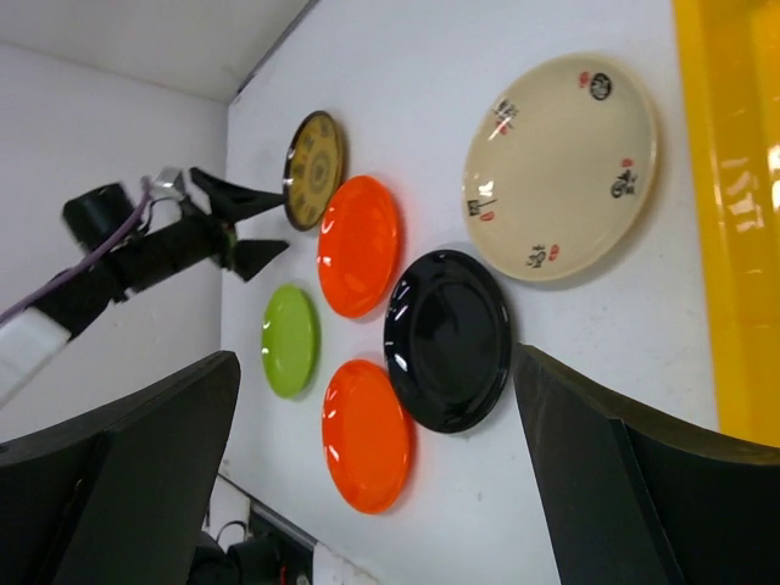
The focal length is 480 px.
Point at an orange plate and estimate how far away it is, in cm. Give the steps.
Position in the image: (367, 427)
Edges: (367, 361), (367, 513)
Span in pixels = 513 - 361 = 152 px
Real span: about 14.8 cm
Depth = focal length * real span / span in pixels = 480 * 14.8 / 152 = 46.7 cm
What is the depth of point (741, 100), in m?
0.23
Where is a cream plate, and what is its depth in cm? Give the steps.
Position in the image: (558, 173)
Edges: (507, 274), (613, 62)
Span in pixels = sqrt((613 - 507)^2 + (274 - 62)^2) = 237 px
Real span: about 14.9 cm
Depth = focal length * real span / span in pixels = 480 * 14.9 / 237 = 30.2 cm
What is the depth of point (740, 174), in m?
0.21
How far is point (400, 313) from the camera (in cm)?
44.1
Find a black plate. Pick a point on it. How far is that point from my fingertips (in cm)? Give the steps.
Where the fingertips would meet: pixel (375, 358), depth: about 14.9 cm
Black plate: pixel (447, 329), depth: about 40.4 cm
Forward = object depth - fingertip depth = 40.4 - 14.9 = 25.5 cm
Right of the fingertips: about 5.2 cm
Down from the fingertips: about 0.9 cm
Straight-line distance = sqrt(forward^2 + right^2 + down^2) = sqrt(25.5^2 + 5.2^2 + 0.9^2) = 26.0 cm
